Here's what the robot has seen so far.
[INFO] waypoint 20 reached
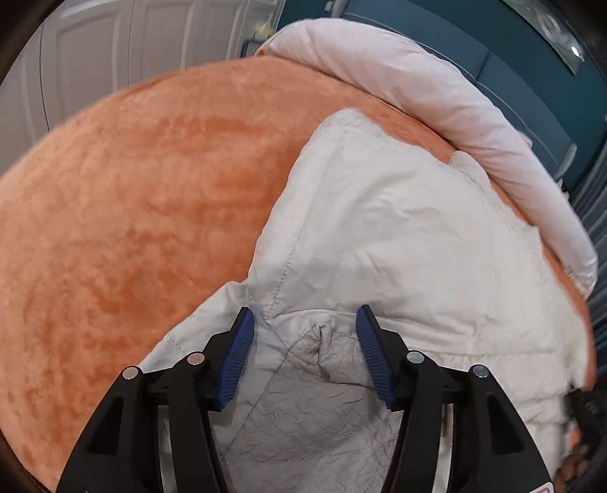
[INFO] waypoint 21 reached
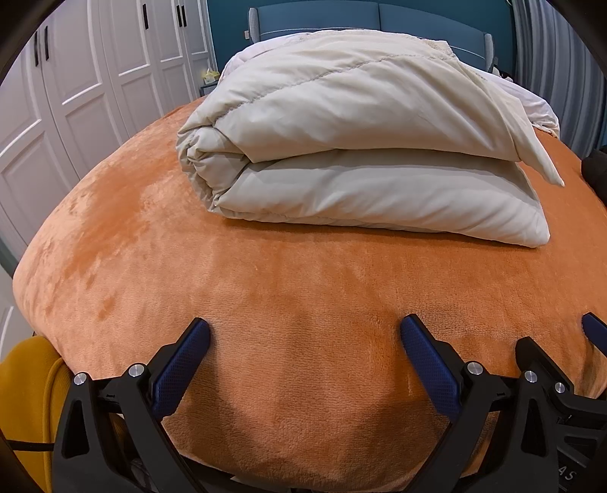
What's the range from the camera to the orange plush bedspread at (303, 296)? 11.6 centimetres
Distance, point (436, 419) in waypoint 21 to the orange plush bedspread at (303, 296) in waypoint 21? 8.8 centimetres
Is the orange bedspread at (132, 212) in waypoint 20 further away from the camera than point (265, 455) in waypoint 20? Yep
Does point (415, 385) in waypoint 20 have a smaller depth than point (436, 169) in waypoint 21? Yep
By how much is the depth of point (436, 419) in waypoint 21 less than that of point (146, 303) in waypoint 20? 3.5 centimetres
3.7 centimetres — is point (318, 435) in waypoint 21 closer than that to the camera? Nope
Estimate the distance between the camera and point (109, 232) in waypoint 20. 11.7 centimetres
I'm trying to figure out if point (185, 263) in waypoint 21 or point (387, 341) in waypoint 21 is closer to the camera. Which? Point (387, 341) in waypoint 21
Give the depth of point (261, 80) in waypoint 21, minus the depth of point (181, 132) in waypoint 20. -10.5 centimetres
